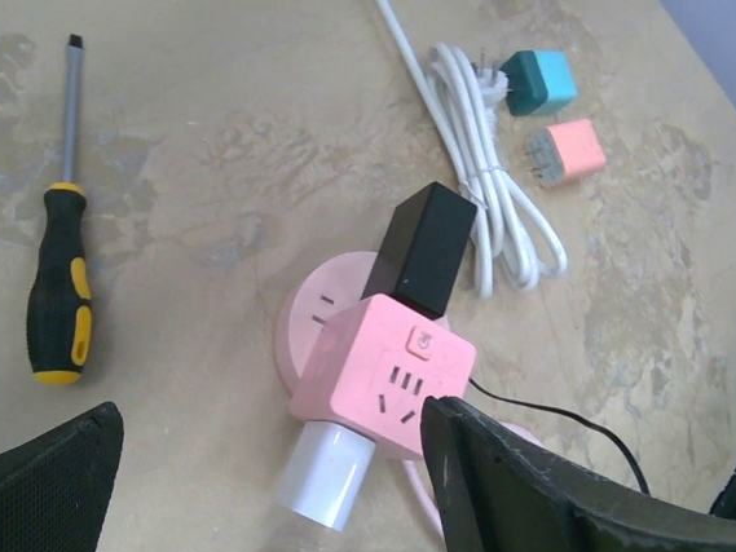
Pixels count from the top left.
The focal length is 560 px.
> A gripper starting at the camera moves straight at a fixed speed. Which of the teal charger seen at (x=538, y=80) or the pink socket takes less time to reach?
the pink socket
> Turn the image a quarter turn anticlockwise: which of the pink socket or the teal charger seen at (x=538, y=80) is then nearer the right-hand edge?
the pink socket
> Suppose a radar at the camera lens pinged once. Would the echo off the white plug arrive before the echo off the small pink charger seen at (x=573, y=151)?
yes
> Suppose this picture is shown in a mirrored, selfie-style preview. Does the small pink charger seen at (x=573, y=151) appear on the left or right side of the black block seen at (x=422, y=246)?
left
> If your eyes travel down the frame, which of the black block seen at (x=422, y=246) or the teal charger seen at (x=538, y=80) is the final one they meet?
the black block
> To get the teal charger seen at (x=538, y=80) sliding toward the white plug, which side of it do I hit, left or right, camera view?
right
